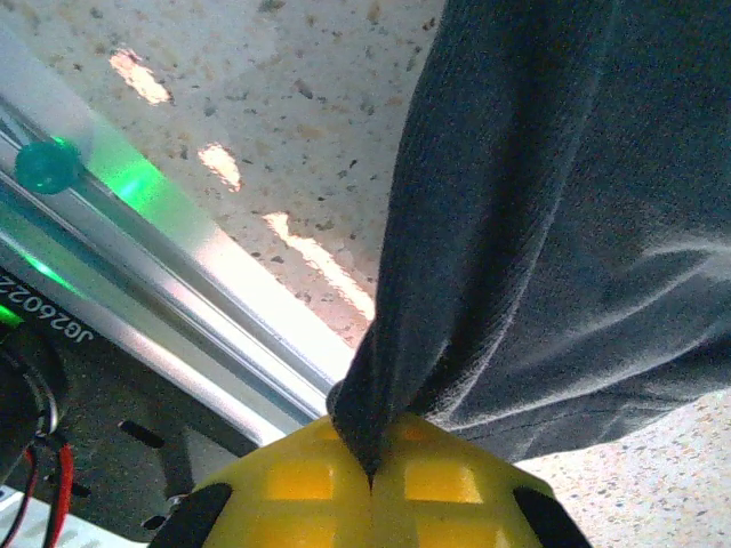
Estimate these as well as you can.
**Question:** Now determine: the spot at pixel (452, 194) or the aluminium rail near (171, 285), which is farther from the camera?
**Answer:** My answer is the aluminium rail near (171, 285).

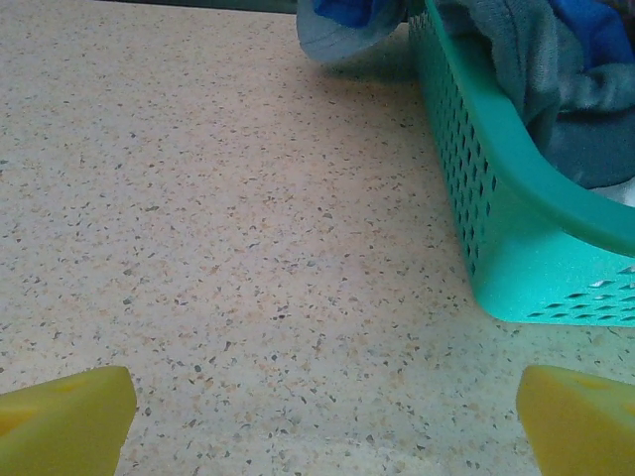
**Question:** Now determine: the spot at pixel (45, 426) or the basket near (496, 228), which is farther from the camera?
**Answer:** My answer is the basket near (496, 228).

